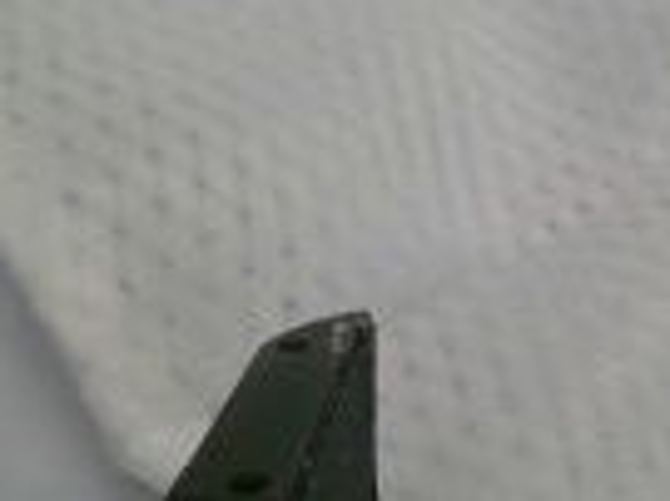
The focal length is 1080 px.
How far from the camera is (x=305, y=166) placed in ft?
0.56

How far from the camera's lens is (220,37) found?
181 mm

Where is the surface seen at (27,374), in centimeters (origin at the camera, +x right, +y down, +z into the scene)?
(-4.0, 1.7, 14.9)

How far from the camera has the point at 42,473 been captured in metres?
0.14

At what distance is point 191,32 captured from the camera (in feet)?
0.59

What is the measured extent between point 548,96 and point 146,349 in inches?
3.20

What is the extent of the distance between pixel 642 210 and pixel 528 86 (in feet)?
0.10

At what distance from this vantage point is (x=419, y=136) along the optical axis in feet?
0.58

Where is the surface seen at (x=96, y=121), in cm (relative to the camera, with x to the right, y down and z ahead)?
(-3.4, -1.8, 16.9)

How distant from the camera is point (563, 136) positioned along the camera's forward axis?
183 millimetres

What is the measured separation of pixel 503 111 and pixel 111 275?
7.0 cm

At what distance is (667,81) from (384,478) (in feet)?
0.30

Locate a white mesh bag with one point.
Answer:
(637, 111)

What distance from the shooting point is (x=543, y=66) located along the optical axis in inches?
7.45

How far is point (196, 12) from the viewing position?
182 mm
